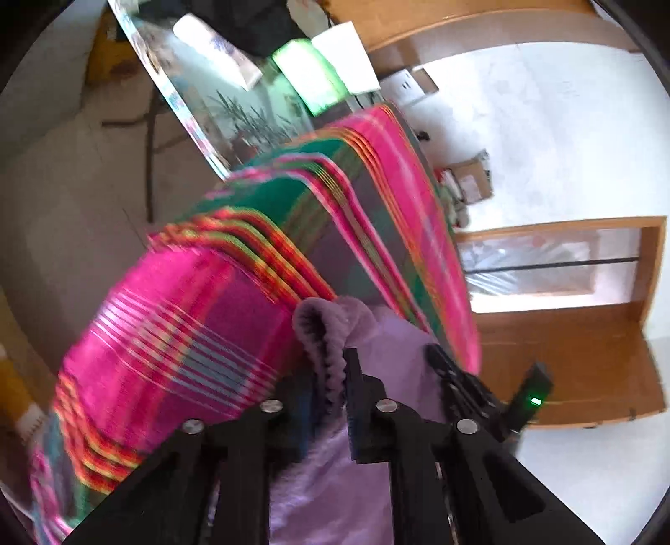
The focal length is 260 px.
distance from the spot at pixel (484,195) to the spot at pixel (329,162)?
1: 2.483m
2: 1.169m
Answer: 2: 1.169m
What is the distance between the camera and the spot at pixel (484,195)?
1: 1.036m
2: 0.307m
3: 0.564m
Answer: 1: 1.036m
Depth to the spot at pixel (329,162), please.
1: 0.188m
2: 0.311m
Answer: 1: 0.188m
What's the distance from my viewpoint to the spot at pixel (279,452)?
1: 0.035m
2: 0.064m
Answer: 2: 0.064m
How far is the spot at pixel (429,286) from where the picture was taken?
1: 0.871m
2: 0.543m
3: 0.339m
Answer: 3: 0.339m
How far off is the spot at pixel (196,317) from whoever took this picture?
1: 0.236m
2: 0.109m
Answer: 2: 0.109m
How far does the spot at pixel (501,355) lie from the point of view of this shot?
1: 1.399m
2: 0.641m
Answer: 1: 1.399m
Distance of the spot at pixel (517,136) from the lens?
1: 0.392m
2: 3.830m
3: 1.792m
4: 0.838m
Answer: 4: 0.838m
